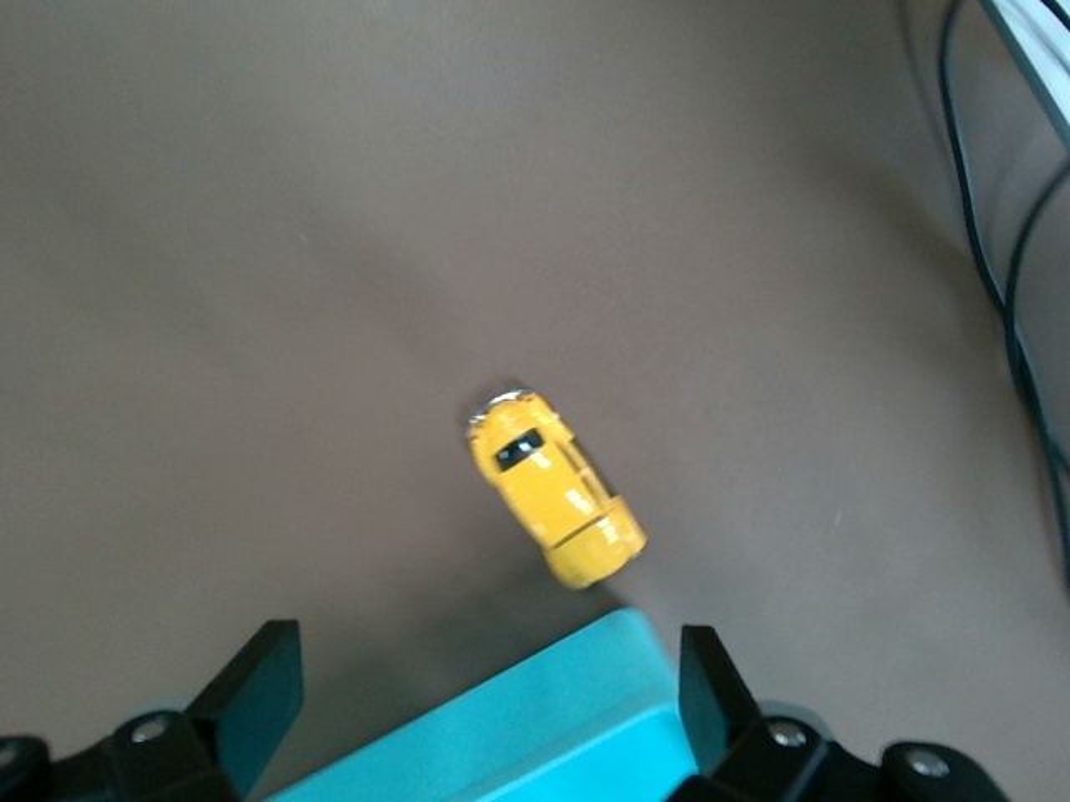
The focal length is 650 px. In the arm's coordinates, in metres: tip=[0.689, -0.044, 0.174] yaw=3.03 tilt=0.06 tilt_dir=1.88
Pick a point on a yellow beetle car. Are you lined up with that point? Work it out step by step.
Yellow beetle car: at (552, 485)
Where the gripper would land: (505, 475)
Gap right in the picture ≈ 0.022 m
Gap up in the picture ≈ -0.005 m
Picture right, in the arm's axes = (cos(yaw), sin(yaw)) = (cos(3.03), sin(3.03)) = (-0.994, 0.111)
Picture up, in the arm's axes = (-sin(yaw), cos(yaw)) = (-0.111, -0.994)
Move = gap right × picture right + gap up × picture up = 0.022 × (-0.994, 0.111) + (-0.005) × (-0.111, -0.994) = (-0.021, 0.007) m
New position = tip + move = (0.689, -0.044) + (-0.021, 0.007) = (0.668, -0.037) m
Length of the move = √((-0.021)² + 0.007²) = 0.022 m
Lined up (within 0.02 m)? 0.022 ≥ 0.02, so no
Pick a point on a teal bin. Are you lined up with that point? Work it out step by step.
Teal bin: at (535, 727)
Where the gripper would land: (505, 475)
Gap right in the picture ≈ 0.011 m
Gap up in the picture ≈ -0.101 m
Picture right, in the arm's axes = (cos(yaw), sin(yaw)) = (cos(3.03), sin(3.03)) = (-0.994, 0.111)
Picture up, in the arm's axes = (-sin(yaw), cos(yaw)) = (-0.111, -0.994)
Move = gap right × picture right + gap up × picture up = 0.011 × (-0.994, 0.111) + (-0.101) × (-0.111, -0.994) = (0.000, 0.102) m
New position = tip + move = (0.689, -0.044) + (0.000, 0.102) = (0.689, 0.058) m
Length of the move = √(0.000² + 0.102²) = 0.102 m
Lined up (within 0.02 m)? 0.102 ≥ 0.02, so no
